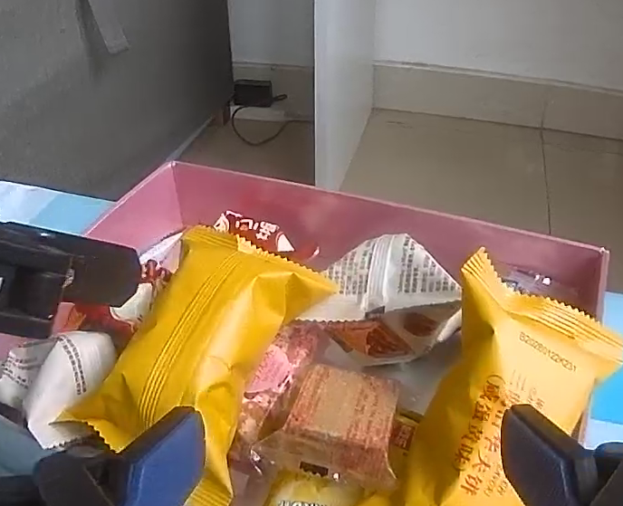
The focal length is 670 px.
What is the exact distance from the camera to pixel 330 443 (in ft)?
0.722

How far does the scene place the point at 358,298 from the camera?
0.924ft

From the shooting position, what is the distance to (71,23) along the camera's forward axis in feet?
2.290

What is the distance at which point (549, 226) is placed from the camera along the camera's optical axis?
97.0 centimetres

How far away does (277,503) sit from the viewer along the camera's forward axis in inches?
8.84

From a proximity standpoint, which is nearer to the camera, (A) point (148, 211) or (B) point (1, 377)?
(B) point (1, 377)

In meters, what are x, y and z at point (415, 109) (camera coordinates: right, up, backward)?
(0.196, 0.274, -1.259)

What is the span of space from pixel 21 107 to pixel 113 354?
1.572 ft

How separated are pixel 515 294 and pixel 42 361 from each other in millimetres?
188

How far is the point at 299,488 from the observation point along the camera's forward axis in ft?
0.749

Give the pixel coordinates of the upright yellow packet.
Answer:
(502, 424)

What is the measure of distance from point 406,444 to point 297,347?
7.2cm

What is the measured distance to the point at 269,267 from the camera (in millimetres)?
263

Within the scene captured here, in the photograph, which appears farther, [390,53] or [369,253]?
[390,53]

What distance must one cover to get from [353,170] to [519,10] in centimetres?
42.5

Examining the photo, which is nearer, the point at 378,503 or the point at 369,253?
the point at 378,503

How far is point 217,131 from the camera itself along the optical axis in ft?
3.855

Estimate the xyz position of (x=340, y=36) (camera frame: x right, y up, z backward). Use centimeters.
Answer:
(3.8, 29.7, -89.3)
